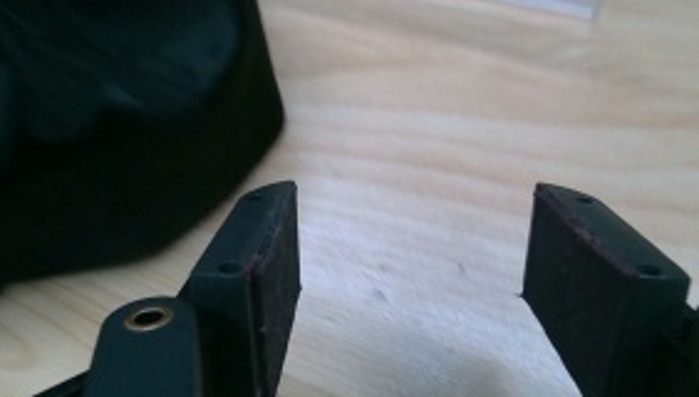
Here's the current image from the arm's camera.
Query: What distance separates pixel (11, 115) from the camera (cm)? Digits only.
Result: 11
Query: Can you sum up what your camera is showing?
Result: Two dark gripper fingers are held apart over a pale wood-grain surface, with a large black object at the upper left and a bit of something pale at the top edge.
Query: For this image, determine the depth of pixel (365, 28). Answer in cm. Digits only.
Result: 19
Query: The point near (33, 83) is less than 20 centimetres from camera, true?
Result: yes
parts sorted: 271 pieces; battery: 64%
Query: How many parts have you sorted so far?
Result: 271 pieces
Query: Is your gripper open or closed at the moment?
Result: Open
Query: dist pixel (214, 286) to the point near (33, 83) (cm)? Digits only.
Result: 7
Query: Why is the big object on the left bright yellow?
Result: It isn't yellow; the big object on the left is black.
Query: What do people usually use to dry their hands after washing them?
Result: A towel
